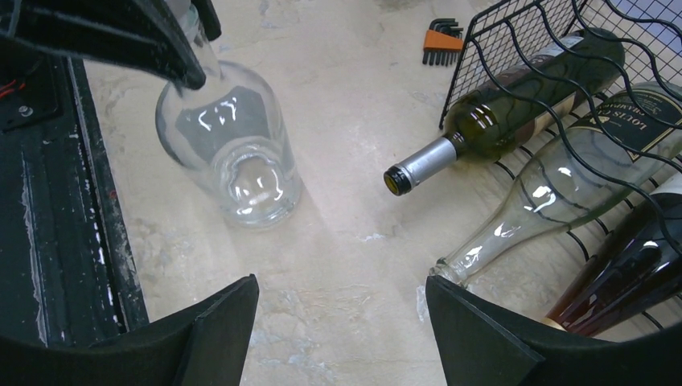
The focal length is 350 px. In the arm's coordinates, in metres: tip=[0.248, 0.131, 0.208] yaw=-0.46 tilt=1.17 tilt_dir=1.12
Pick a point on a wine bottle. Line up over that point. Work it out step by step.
Wine bottle: at (628, 279)
Going straight down, the gripper lands at: (348, 326)
Gap right in the picture ≈ 0.229 m
Gap up in the picture ≈ 0.027 m
Picture right, in the arm's axes = (cos(yaw), sin(yaw)) = (cos(-0.46), sin(-0.46)) = (0.896, -0.444)
Picture up, in the arm's axes = (-sin(yaw), cos(yaw)) = (0.444, 0.896)
Move = gap right · picture right + gap up · picture up = 0.229 · (0.896, -0.444) + 0.027 · (0.444, 0.896) = (0.217, -0.077) m
New position = tip + move = (0.248, 0.131) + (0.217, -0.077) = (0.465, 0.054) m
Length of the move = √(0.217² + (-0.077)²) = 0.230 m
Lined up before the move (within 0.02 m)? 0.230 ≥ 0.02, so no
